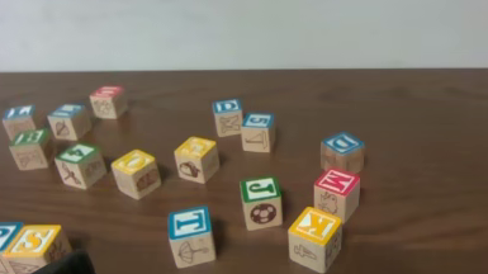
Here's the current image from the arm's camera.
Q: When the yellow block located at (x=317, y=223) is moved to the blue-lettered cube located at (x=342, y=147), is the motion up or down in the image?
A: Up
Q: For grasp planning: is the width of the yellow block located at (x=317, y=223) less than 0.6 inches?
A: No
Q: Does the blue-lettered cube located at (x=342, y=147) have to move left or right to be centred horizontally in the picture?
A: Left
